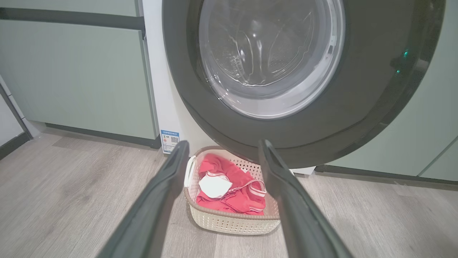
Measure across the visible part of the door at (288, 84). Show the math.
Actual size ~ 48.7 cm
Edge pixels: (175, 84), (419, 84)
Size in pixels = 419 - 175 = 244 px
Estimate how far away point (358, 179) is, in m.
0.77
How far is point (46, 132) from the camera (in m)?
0.79
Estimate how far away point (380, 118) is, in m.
0.23
